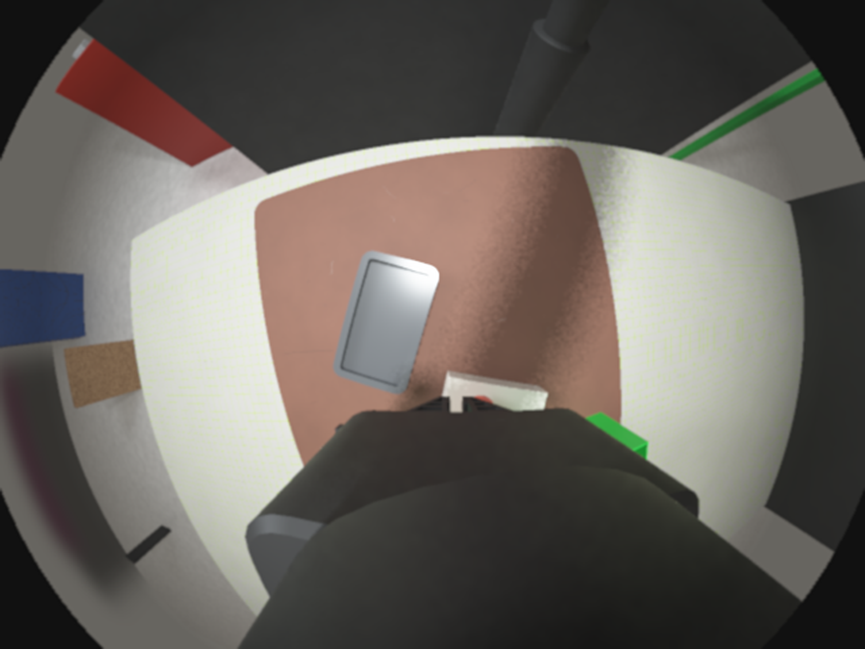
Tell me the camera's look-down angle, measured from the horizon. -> around 87°
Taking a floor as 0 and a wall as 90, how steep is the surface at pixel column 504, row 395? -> around 1°
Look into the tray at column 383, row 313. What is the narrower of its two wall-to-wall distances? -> around 5.7 cm
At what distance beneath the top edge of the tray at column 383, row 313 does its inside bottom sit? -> around 0.8 cm
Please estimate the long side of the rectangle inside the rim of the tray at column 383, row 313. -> around 10.5 cm
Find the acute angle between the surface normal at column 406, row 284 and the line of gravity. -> around 0°
